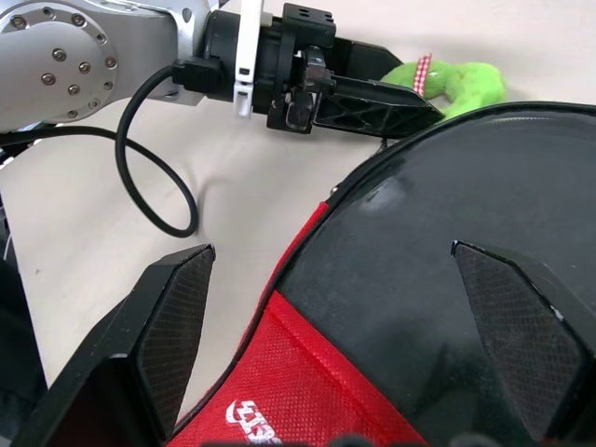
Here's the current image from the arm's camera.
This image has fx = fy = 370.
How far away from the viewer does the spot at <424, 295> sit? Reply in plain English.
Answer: From the viewpoint of this photo, the spot at <424, 295> is 14.7cm away.
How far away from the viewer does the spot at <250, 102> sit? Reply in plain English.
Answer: From the viewpoint of this photo, the spot at <250, 102> is 20.5cm away.
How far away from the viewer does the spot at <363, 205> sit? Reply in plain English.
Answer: From the viewpoint of this photo, the spot at <363, 205> is 18.4cm away.
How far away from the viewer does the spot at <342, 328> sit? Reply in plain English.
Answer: From the viewpoint of this photo, the spot at <342, 328> is 14.9cm away.
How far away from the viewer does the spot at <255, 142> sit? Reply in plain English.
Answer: From the viewpoint of this photo, the spot at <255, 142> is 28.9cm away.
